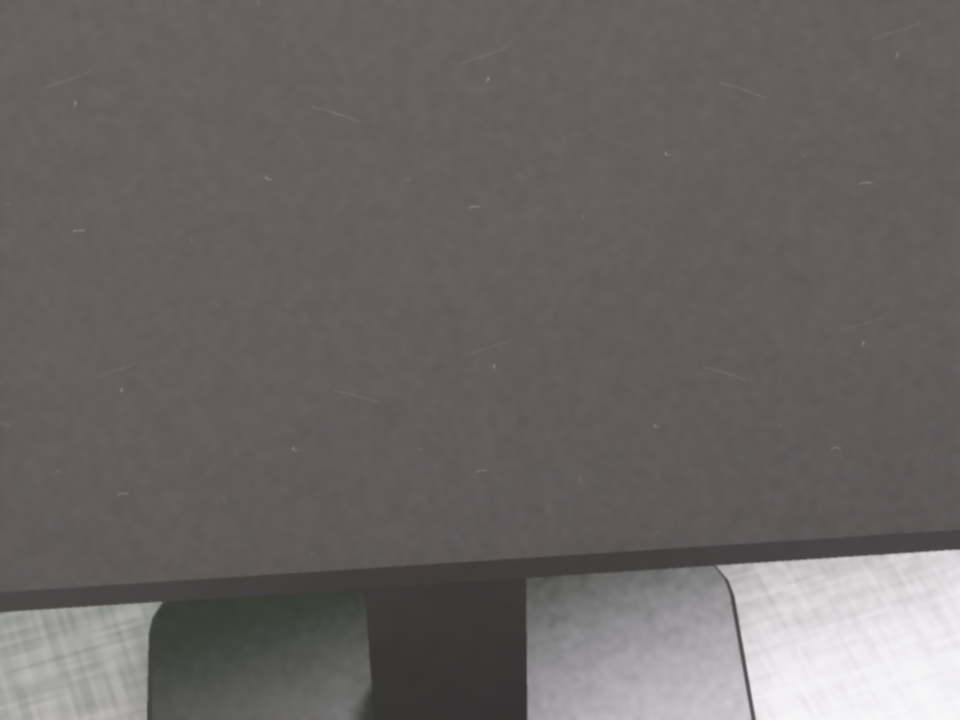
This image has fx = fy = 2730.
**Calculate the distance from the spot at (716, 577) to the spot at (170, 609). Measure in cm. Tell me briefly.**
Taking depth into account, the spot at (716, 577) and the spot at (170, 609) are 20.6 cm apart.

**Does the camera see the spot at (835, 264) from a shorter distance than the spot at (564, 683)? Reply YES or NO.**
YES

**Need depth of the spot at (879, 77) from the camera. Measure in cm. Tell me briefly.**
From where the picture was taken, the spot at (879, 77) is about 76.6 cm away.

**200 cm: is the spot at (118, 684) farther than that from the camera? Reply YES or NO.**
NO

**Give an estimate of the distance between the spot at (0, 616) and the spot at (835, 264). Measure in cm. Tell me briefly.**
From the spot at (0, 616) to the spot at (835, 264) it is 38.4 cm.

